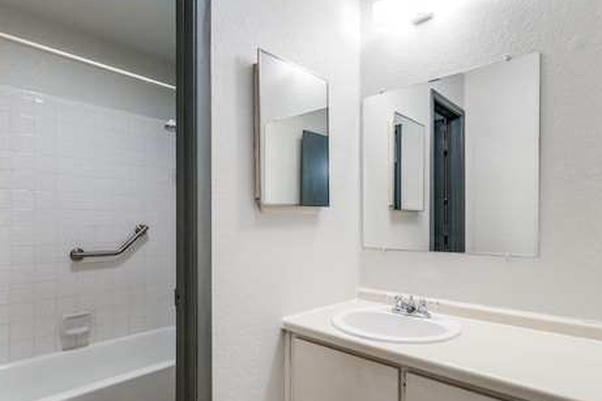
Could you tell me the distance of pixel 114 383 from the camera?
1.67m

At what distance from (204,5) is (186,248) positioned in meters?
0.80

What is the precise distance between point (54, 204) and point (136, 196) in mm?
510

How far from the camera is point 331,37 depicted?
1690mm

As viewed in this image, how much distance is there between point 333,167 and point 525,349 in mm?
1035

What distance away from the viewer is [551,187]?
1.27 meters

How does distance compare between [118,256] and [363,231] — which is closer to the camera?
[363,231]

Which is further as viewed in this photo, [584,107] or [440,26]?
[440,26]

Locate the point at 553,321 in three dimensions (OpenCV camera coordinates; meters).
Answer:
(0.91, 0.44, 1.20)

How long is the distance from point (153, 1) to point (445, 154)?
1.82 metres

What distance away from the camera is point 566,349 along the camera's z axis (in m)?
1.04

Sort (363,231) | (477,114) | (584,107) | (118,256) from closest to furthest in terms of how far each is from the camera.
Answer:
(584,107) < (477,114) < (363,231) < (118,256)

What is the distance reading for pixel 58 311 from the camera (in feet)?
6.88

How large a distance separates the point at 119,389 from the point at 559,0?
2.56 meters

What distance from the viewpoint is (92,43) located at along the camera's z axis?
2355 millimetres

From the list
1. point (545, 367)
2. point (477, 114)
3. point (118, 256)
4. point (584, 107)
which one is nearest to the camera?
point (545, 367)

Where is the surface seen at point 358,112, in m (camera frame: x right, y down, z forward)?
(0.30, -0.45, 1.83)

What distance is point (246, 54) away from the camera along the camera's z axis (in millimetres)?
1310

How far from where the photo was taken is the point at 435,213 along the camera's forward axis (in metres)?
1.56

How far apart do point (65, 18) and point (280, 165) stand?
72.1 inches

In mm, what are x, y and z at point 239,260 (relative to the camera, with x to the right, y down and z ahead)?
(-222, 222, 1221)

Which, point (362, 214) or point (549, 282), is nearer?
point (549, 282)

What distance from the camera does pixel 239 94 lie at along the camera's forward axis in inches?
50.5
